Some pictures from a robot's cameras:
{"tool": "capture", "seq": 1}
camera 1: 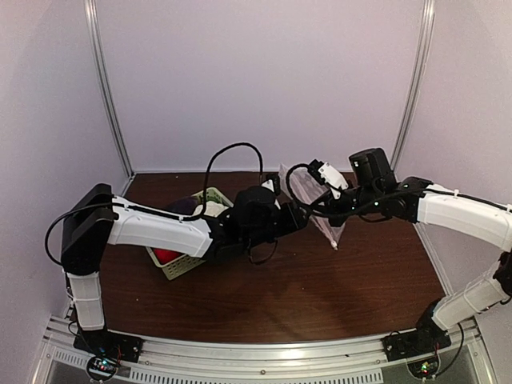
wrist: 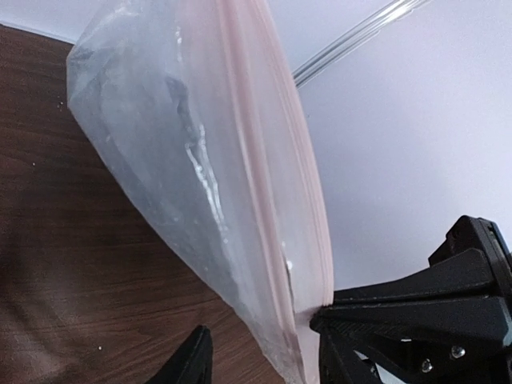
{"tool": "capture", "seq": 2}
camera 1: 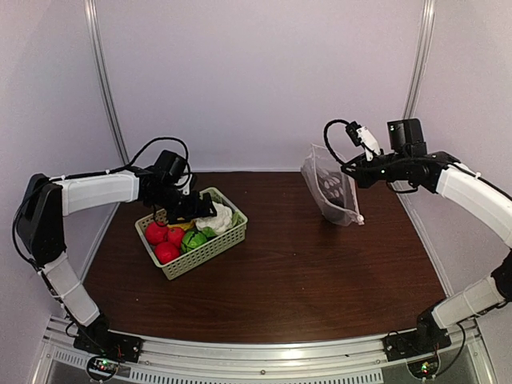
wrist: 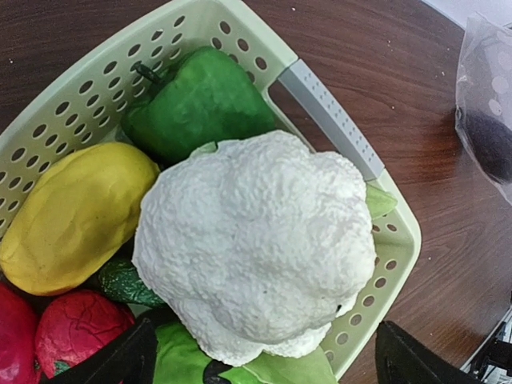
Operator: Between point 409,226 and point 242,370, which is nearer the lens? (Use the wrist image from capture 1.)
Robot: point 242,370
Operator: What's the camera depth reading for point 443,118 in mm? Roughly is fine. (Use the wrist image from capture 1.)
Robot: 464
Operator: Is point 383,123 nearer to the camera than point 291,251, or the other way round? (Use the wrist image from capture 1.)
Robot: point 291,251
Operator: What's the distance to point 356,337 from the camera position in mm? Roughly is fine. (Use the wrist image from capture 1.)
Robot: 96
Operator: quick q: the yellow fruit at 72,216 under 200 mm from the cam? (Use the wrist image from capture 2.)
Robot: yes
